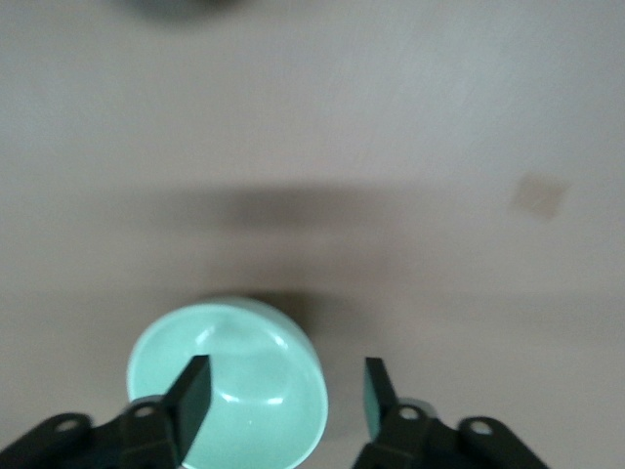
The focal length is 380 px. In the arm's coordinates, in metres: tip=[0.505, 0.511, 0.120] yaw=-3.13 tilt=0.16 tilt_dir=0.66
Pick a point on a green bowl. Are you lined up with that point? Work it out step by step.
Green bowl: pixel (266, 420)
Spot straight below the gripper: (319, 283)
Gap right in the picture ≈ -0.038 m
Gap up in the picture ≈ -0.102 m
Picture right, in the arm's axes = (cos(yaw), sin(yaw)) = (cos(-3.13), sin(-3.13)) = (-1.000, -0.012)
Picture up, in the arm's axes = (-sin(yaw), cos(yaw)) = (0.012, -1.000)
Move = gap right · picture right + gap up · picture up = -0.038 · (-1.000, -0.012) + (-0.102) · (0.012, -1.000) = (0.037, 0.102) m
Goal = tip + move = (0.505, 0.511) + (0.037, 0.102) = (0.542, 0.613) m
Distance to move = √(0.037² + 0.102²) = 0.109 m
Lined up (within 0.02 m)? 0.109 ≥ 0.02, so no
